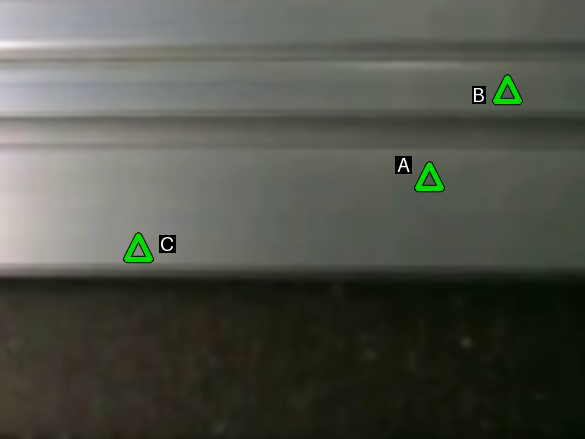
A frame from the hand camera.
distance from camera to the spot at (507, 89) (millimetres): 236
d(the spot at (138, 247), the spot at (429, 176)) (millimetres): 83
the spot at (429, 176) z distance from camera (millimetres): 236
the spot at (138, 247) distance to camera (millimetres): 235
